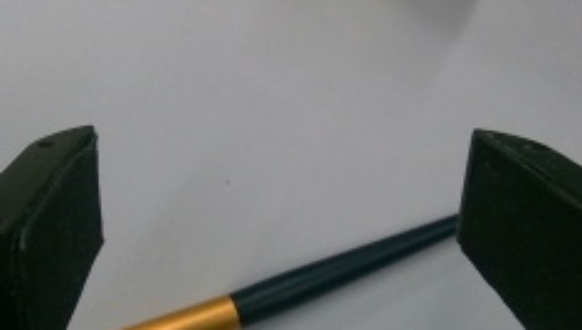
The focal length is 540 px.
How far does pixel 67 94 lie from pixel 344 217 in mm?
128

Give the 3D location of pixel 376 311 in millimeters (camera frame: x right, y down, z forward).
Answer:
(30, 52, 196)

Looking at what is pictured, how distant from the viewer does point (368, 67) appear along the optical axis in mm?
254

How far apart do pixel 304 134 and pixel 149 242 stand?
0.080m

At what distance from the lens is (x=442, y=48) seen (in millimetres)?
266

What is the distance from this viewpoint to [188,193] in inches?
8.21

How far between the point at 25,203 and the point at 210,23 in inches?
7.79

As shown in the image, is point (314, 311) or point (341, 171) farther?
point (341, 171)

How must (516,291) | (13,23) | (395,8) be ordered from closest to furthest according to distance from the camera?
(516,291) → (13,23) → (395,8)

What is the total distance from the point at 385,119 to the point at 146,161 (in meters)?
0.105

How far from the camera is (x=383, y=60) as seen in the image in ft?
0.846

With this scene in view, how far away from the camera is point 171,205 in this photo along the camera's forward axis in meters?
0.205

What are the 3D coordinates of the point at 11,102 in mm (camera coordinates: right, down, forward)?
(-120, -27, 218)

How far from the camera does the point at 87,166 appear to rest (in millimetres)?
94

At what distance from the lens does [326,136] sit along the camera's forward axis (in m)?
0.231

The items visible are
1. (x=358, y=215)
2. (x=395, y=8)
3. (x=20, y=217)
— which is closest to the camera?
(x=20, y=217)

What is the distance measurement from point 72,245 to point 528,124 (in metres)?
0.218

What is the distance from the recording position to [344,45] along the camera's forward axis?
0.259m

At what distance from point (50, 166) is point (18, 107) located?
15.6 cm

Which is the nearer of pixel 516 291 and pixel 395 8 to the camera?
pixel 516 291

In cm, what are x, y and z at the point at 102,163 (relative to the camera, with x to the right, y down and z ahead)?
(-7.6, 0.0, 20.9)

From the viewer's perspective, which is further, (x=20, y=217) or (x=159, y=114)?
(x=159, y=114)

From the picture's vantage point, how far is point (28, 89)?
0.222 meters
